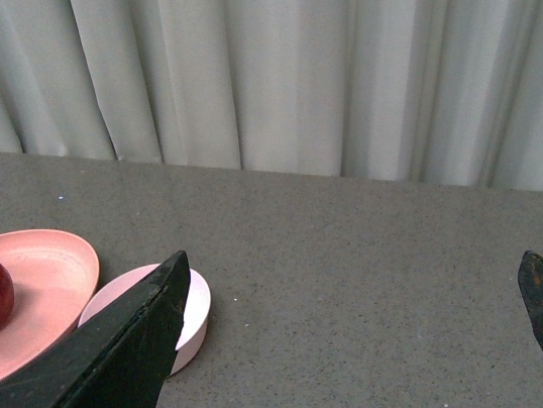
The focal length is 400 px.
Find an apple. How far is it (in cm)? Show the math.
Location: (2, 289)
Opposite edges: (2, 266), (2, 327)
Size in the image = 327 - 266 = 61 px
True size ≈ 6.5 cm
Depth = focal length * true size / size in the image = 400 * 6.5 / 61 = 42.6 cm
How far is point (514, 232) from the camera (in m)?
0.569
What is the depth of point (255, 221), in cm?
58.6
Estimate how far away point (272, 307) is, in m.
0.454
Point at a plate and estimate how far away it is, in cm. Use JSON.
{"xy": [51, 264], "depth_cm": 50.6}
